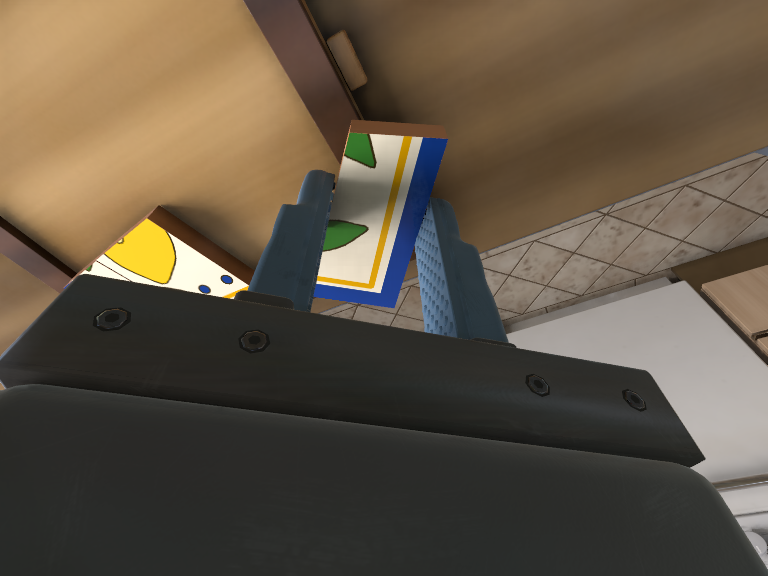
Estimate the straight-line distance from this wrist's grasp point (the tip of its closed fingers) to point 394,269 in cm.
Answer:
2.8

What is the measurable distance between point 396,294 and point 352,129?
75mm

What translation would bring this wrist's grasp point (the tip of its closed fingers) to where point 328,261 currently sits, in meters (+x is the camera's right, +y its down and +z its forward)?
(-0.021, 0.021, 0.009)

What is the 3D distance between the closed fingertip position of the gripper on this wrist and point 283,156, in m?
0.06

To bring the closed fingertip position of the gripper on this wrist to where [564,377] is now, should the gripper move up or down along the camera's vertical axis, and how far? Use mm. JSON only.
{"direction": "down", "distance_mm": 50}

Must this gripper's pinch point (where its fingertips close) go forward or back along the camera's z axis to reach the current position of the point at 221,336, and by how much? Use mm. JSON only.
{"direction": "back", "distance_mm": 91}

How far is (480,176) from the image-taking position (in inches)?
7.31

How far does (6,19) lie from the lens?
0.14 meters

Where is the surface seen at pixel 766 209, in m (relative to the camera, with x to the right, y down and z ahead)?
(1.151, -0.236, 1.115)

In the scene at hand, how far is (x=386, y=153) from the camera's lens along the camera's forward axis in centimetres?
12.7

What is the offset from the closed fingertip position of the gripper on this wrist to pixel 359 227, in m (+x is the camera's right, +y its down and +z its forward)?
(-0.007, 0.009, -0.002)

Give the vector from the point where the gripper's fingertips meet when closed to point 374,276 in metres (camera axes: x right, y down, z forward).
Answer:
(-0.001, 0.027, 0.015)

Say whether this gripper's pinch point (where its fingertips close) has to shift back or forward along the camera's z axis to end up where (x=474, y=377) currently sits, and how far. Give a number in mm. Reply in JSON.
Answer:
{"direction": "back", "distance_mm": 84}

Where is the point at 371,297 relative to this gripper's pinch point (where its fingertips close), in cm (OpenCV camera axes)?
(-0.3, 3.7, 2.3)

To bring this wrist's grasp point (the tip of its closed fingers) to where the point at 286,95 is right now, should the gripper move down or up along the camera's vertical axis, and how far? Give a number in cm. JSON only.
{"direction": "up", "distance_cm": 4.8}

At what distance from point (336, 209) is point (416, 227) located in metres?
0.03

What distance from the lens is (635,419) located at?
68mm

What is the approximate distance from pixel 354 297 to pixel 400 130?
3.00 inches

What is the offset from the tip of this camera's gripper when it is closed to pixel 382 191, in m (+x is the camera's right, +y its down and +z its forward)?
(0.002, -0.003, -0.012)

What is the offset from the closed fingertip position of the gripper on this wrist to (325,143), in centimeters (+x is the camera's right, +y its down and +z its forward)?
(-2.4, -3.3, 1.9)
